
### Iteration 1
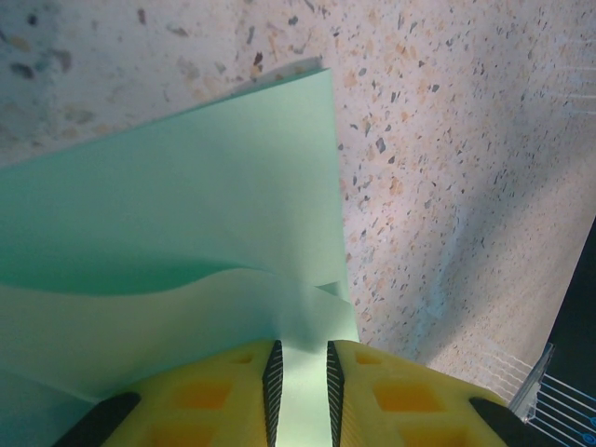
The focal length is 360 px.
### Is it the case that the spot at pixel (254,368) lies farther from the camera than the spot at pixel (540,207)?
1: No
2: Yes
1

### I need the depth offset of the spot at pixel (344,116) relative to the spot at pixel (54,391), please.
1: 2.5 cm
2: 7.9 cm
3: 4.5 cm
1

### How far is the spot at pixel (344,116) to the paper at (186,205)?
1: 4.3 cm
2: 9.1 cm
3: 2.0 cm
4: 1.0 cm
1

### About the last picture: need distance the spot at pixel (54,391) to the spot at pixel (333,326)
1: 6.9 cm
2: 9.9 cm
1


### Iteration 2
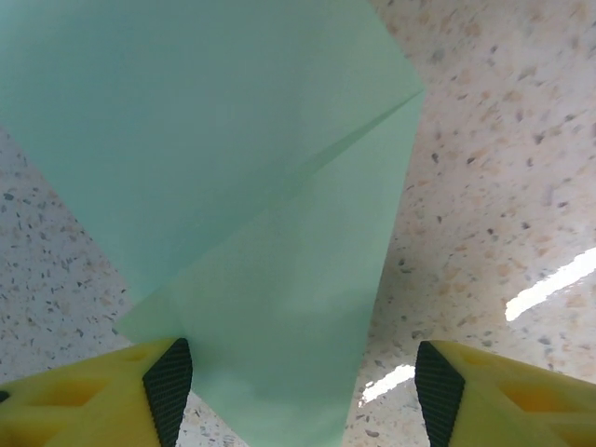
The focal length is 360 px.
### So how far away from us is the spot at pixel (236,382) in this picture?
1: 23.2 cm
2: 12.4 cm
2

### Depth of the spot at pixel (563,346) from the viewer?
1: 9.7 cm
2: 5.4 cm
1

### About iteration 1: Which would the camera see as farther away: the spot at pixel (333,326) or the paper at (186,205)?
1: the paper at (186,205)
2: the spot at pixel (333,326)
2

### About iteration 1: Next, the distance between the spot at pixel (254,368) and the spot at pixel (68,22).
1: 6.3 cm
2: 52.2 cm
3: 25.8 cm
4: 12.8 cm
1

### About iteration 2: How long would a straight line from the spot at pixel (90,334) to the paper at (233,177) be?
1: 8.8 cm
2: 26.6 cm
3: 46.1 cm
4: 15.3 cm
1

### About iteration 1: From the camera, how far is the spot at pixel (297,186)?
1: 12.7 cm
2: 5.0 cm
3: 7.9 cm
3

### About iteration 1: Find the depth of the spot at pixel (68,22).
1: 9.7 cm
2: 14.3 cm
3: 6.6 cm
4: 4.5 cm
4

